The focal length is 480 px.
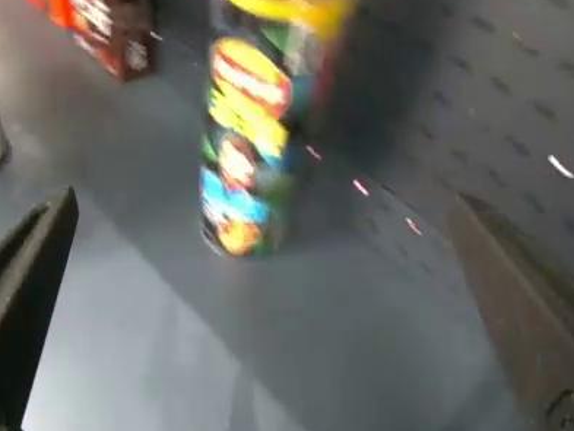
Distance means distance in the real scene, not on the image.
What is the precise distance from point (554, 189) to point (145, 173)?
0.299 meters

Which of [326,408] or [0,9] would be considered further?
[0,9]

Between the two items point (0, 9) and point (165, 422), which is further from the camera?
point (0, 9)

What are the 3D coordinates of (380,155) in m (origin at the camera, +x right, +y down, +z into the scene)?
(0.067, -0.044, 0.362)

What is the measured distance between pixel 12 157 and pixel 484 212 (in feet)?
1.279

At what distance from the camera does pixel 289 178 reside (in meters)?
0.319

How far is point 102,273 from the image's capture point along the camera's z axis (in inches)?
13.37

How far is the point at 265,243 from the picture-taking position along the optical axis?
1.216 feet

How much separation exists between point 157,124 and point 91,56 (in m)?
0.127

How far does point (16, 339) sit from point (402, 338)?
0.320m

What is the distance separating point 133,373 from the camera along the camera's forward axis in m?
0.302

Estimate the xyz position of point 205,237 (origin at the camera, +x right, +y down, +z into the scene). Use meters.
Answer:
(-0.067, 0.018, 0.383)

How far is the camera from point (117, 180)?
0.394 metres

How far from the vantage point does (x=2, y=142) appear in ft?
1.223

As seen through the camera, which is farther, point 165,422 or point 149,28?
point 149,28

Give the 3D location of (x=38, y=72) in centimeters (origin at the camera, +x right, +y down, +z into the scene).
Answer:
(-24.9, -14.4, 45.3)

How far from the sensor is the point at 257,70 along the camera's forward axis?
0.818 ft

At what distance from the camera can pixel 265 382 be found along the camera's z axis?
12.57 inches

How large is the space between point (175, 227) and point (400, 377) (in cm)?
20.3

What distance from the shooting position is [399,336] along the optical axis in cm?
36.4

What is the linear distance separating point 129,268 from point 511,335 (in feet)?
0.980
